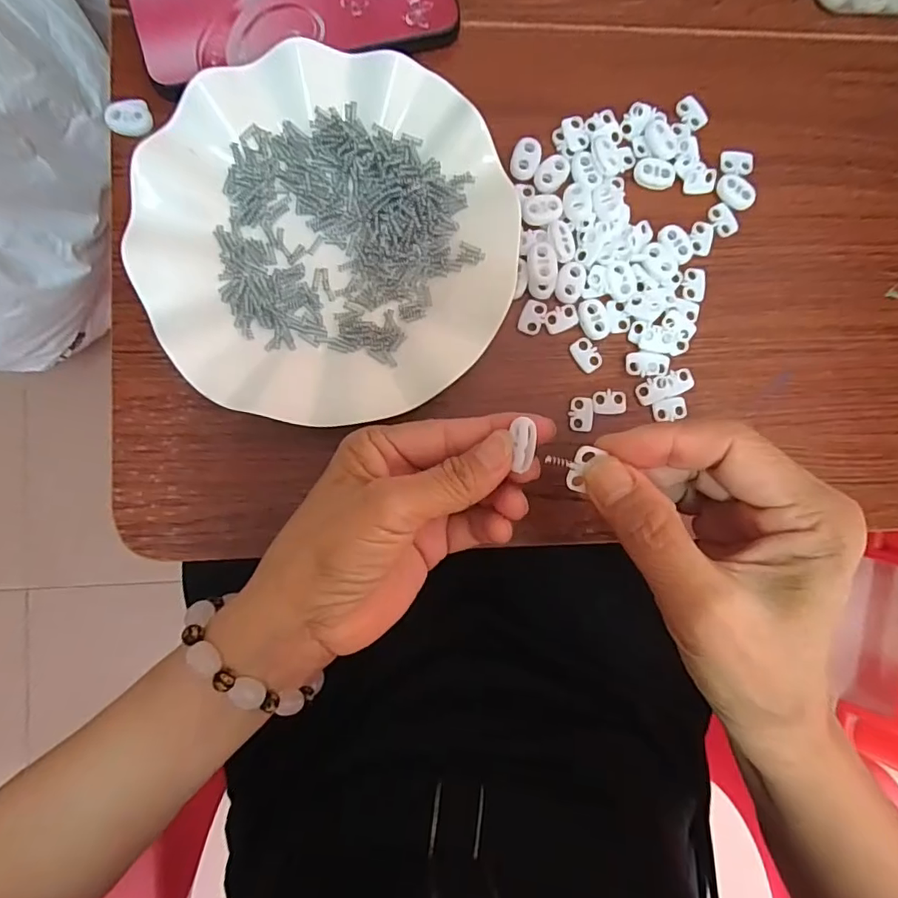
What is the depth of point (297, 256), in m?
0.256
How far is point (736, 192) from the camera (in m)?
0.290
